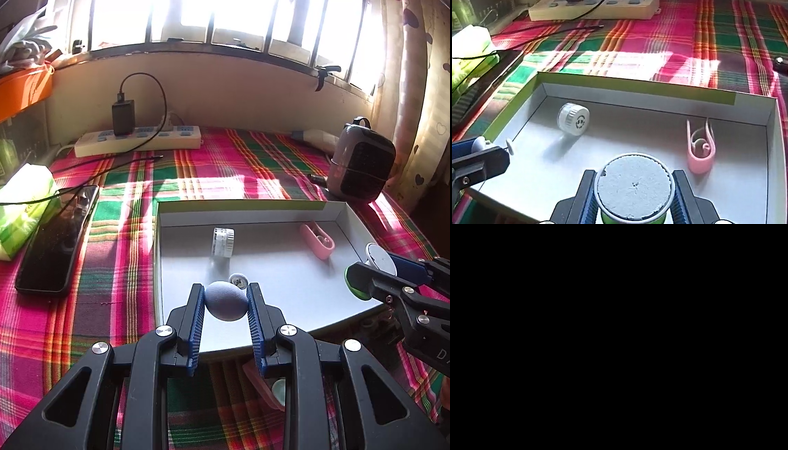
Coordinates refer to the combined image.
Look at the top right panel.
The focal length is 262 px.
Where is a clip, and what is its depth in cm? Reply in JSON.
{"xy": [701, 150], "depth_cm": 19.9}
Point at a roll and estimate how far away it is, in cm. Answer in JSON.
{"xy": [573, 118], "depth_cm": 22.3}
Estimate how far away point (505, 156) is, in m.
0.154
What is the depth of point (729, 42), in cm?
33.6
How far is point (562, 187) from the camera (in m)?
0.200
